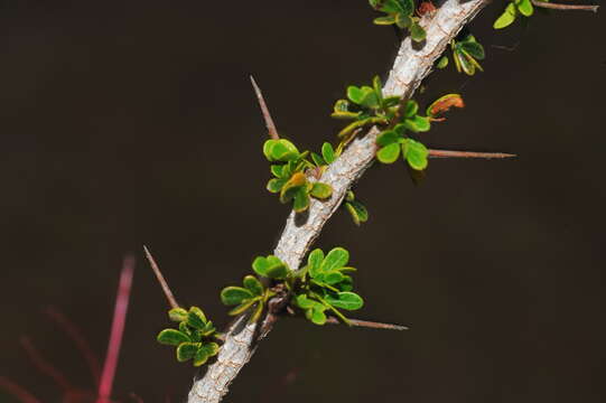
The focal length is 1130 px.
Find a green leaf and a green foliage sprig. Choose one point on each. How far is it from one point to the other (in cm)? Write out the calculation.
Green leaf: pixel (346, 300), depth ~ 22.4 cm
Green foliage sprig: pixel (326, 286), depth ~ 22.2 cm
Difference across the image ~ 0.5 cm
Depth difference = 22.4 - 22.2 = 0.2 cm
Distance = sqrt(difference across the image**2 + depth difference**2) = sqrt(0.5**2 + 0.2**2) = 0.5 cm
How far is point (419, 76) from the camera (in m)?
0.214
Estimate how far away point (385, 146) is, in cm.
20.7
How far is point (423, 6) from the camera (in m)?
0.217
